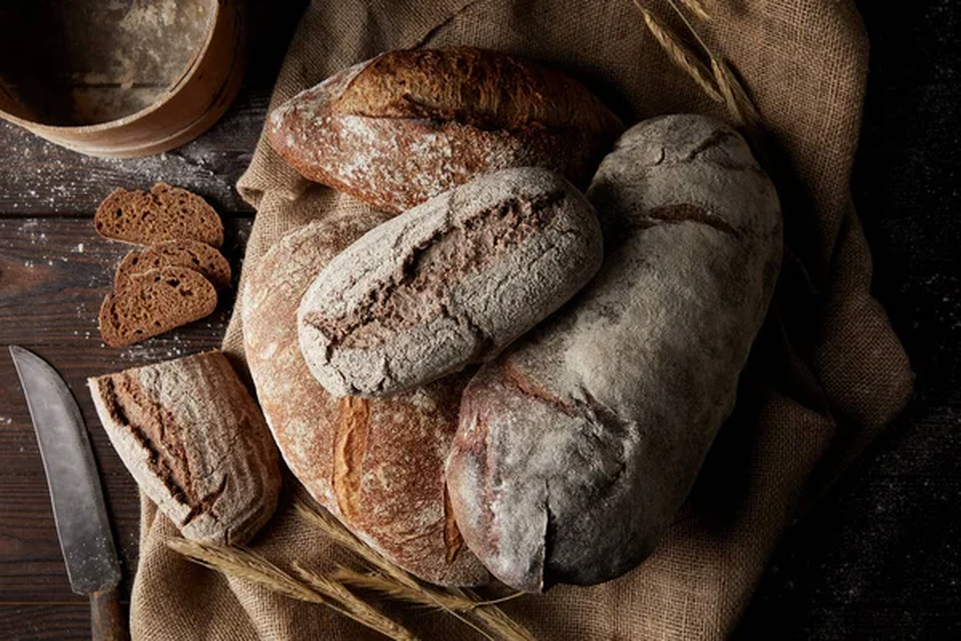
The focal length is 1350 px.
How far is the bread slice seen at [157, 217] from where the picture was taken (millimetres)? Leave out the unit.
989
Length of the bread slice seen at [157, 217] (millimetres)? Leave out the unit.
93
